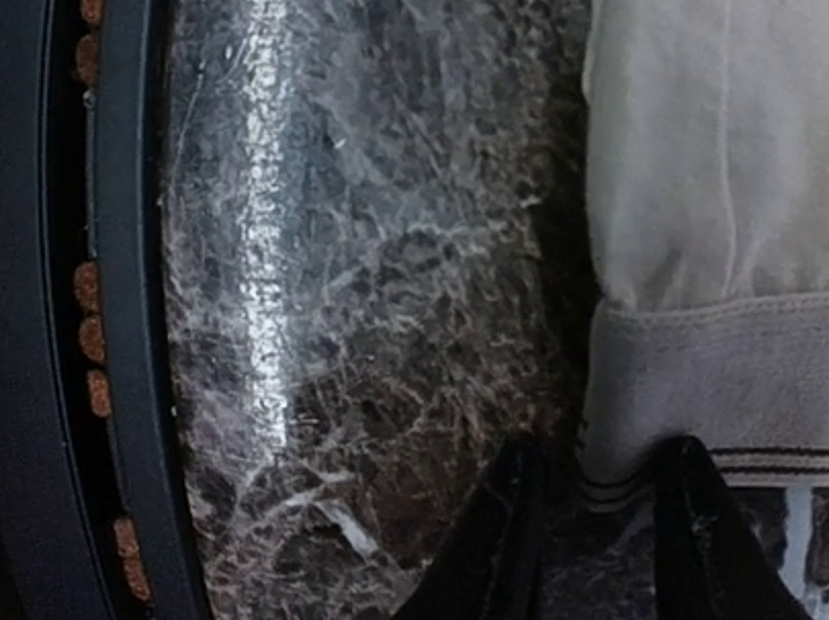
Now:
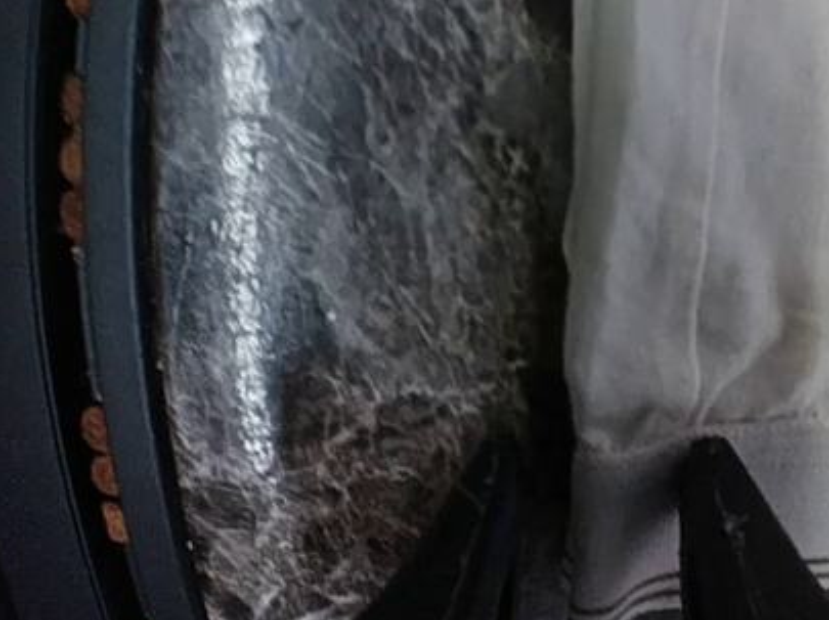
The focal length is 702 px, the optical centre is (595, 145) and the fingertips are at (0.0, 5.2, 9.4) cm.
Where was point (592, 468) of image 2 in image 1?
[613, 327]
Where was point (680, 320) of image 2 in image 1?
[708, 159]
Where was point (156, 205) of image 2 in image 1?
[172, 34]
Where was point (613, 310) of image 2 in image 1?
[636, 140]
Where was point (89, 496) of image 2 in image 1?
[74, 361]
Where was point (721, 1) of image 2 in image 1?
out of view
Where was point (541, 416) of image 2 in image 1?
[553, 262]
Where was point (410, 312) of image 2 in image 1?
[420, 140]
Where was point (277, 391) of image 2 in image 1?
[277, 227]
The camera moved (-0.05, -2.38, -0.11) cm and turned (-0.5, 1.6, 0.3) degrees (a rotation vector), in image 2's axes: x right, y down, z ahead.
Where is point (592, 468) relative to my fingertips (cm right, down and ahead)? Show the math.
Same point in image 1: (613, 327)
Lens distortion: too large to triangulate
Depth by eye ≈ 9.3 cm
Right of the camera ≈ 0.0 cm
Down from the camera ≈ 4.6 cm
Offset = (right, down, depth) - fingertips = (0.0, 4.6, 9.3) - (0.0, 5.2, 9.4) = (0.0, -0.6, -0.1) cm
Between the fingers? yes
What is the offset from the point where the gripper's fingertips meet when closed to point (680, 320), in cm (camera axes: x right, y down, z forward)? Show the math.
Same point in image 1: (708, 159)
Lens distortion: small
With the camera's turn undone = (708, 159) rotated by (0.5, -1.6, -0.3) degrees = (688, 152)
Disparity in y = 152 - 320 = -168 px
Pixels from centre = 152 - 145 = 7 px
Depth = (focal length × move down - pixels from centre × move ahead) / disparity = (702 × (-2.38) - 7 × (-0.11)) / (-168) = (-1670.76 - (-0.77)) / (-168) = -1669.99 / (-168) = 9.9 cm
Right of the camera = (x - centre x) × depth / focal length = (680 - 595) × 9.9 / 702 = 1.2 cm
Down from the camera = (y - centre y) × depth / focal length = (320 - 145) × 9.9 / 702 = 2.5 cm
Offset = (right, down, depth) - fingertips = (1.2, 2.5, 9.9) - (0.0, 5.2, 9.4) = (1.2, -2.7, 0.5) cm
Between the fingers? no
